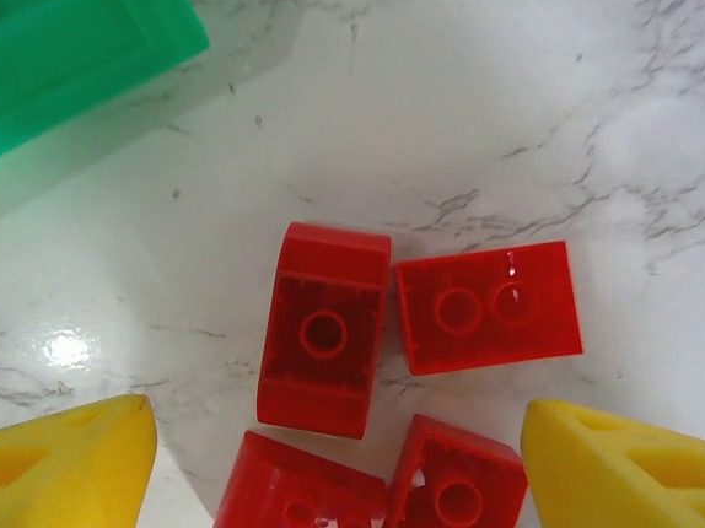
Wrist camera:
### Estimate the distance from the fingertips to the small red two-stud plastic brick at (496, 306).
0.06 meters

### is the red lego at (283, 485) more right than the gripper fingers
Write 1 for yes and 0 for no.
0

### by how far is the red lego at (283, 485) above or below the gripper axis in the wrist cam image
Down: 0.05 meters

